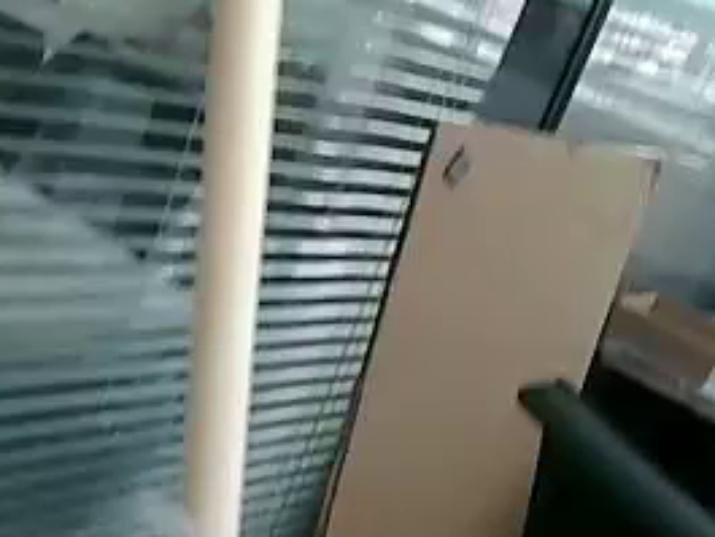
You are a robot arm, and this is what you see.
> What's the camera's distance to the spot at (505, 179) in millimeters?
1259 millimeters
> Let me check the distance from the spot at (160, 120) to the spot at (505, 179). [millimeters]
461 millimeters
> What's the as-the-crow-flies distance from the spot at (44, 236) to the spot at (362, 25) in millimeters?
342 millimeters
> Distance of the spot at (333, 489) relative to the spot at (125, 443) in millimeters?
240 millimeters
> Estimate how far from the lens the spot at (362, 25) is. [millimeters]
1046 millimeters
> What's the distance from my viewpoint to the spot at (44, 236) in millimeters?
864 millimeters
